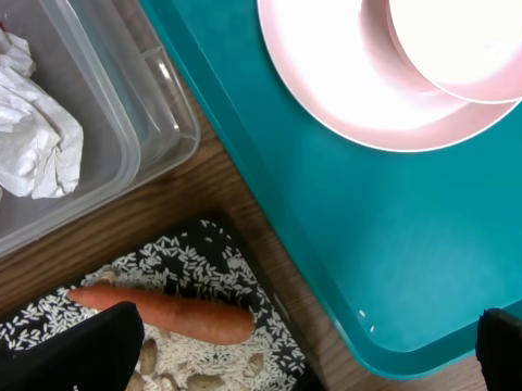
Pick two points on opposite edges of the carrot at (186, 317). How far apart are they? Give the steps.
True size ~ 12.9 cm
Endpoints: (70, 298), (252, 329)
Size in pixels = sqrt((252 - 70)**2 + (329 - 298)**2) = 185 px
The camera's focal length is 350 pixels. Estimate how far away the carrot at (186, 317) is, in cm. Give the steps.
Distance from the camera = focal length * true size / size in pixels = 350 * 12.9 / 185 = 24.4 cm
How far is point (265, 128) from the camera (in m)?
0.241
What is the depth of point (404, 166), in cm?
25.0
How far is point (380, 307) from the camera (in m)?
0.278
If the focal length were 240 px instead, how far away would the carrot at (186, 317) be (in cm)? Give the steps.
Distance from the camera = focal length * true size / size in pixels = 240 * 12.9 / 185 = 16.7 cm
